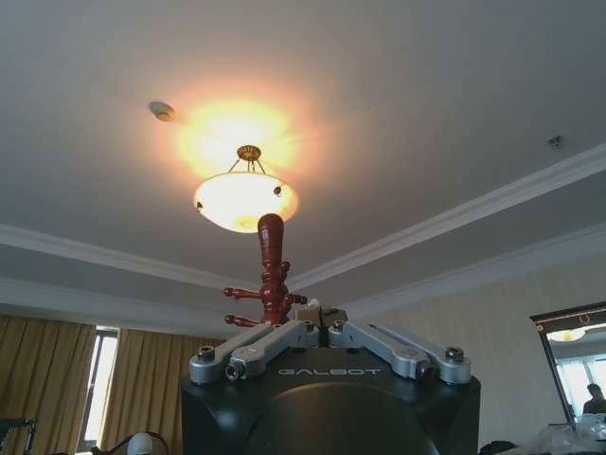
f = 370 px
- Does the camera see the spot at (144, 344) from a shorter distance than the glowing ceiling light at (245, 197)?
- no
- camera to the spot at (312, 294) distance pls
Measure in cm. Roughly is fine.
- The spot at (312, 294) sits about 436 cm away.
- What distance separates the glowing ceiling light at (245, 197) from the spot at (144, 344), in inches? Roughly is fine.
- Estimated: 155 in.
